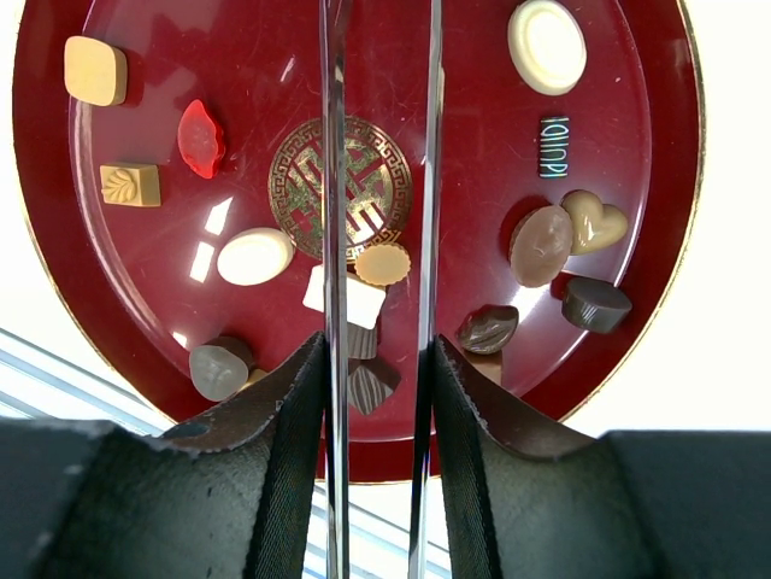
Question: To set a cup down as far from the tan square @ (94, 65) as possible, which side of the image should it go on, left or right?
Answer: Right.

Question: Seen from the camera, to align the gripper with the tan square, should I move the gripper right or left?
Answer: Left.

